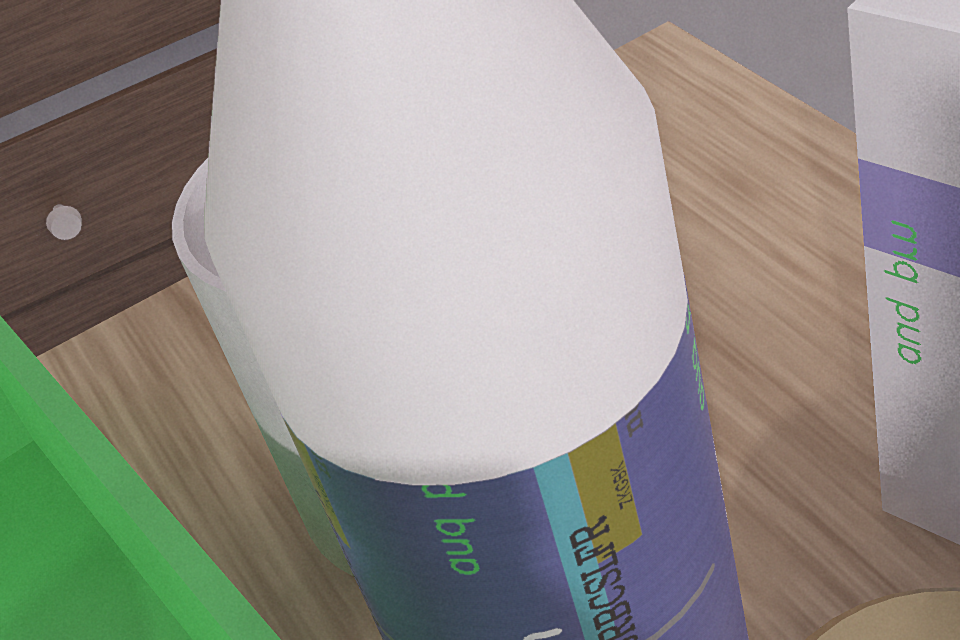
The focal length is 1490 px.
200 millimetres: is the surface at <507, 588> farther than that from the camera? Return a boolean.
True

Find out if the surface at <66, 436> is farther than 160 millimetres from the camera
Return a boolean.
True

How far is the surface at <66, 436> from the surface at <191, 638>? A rough figure will do.
74 millimetres

Give me the depth of the surface at <338, 578>. A rough figure will do.
428 millimetres

